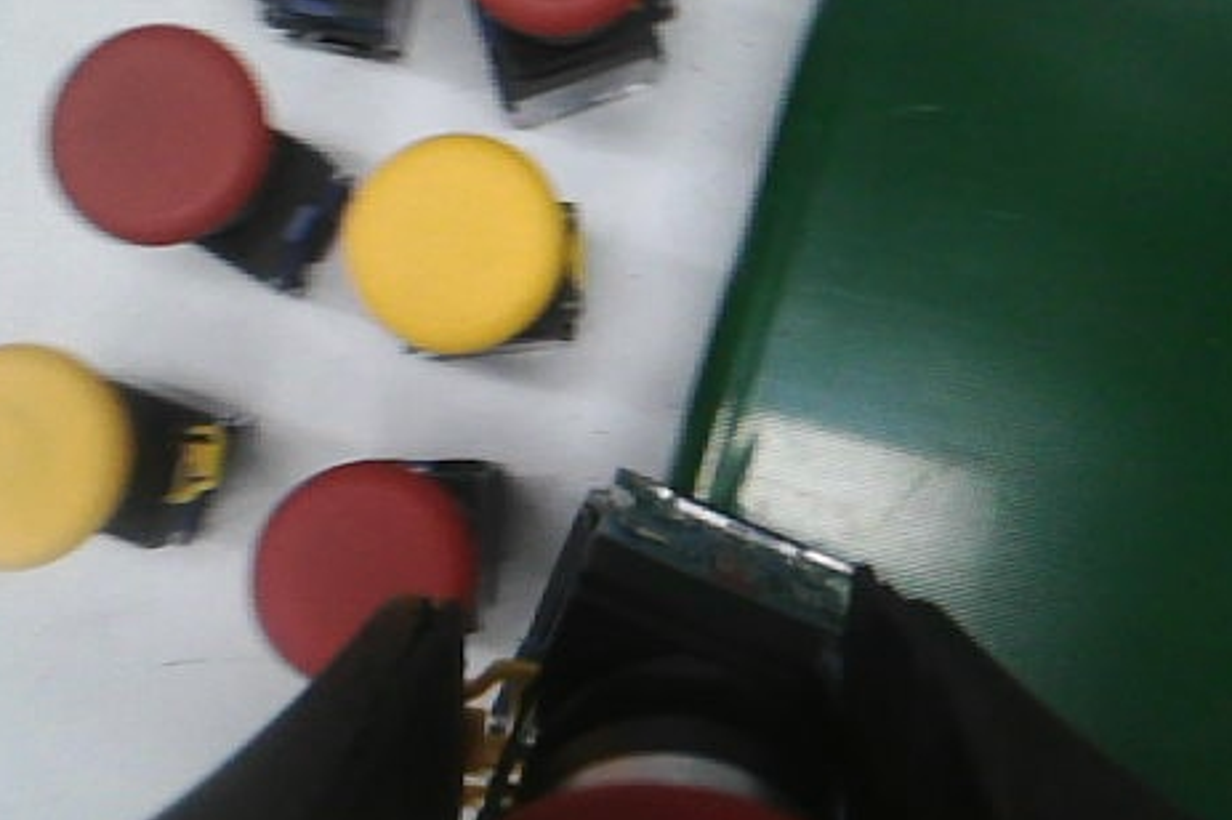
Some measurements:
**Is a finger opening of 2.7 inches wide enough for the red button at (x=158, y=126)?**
yes

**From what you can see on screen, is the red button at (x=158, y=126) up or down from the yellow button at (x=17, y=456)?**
up

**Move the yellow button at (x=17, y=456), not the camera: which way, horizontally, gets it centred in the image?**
right

